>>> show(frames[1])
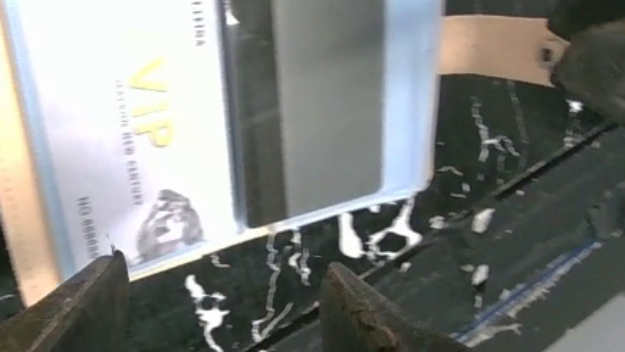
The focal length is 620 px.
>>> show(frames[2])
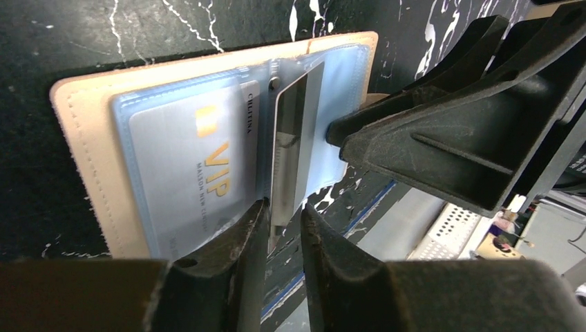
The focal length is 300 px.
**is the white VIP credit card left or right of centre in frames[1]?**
left

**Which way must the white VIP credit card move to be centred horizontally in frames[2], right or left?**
right

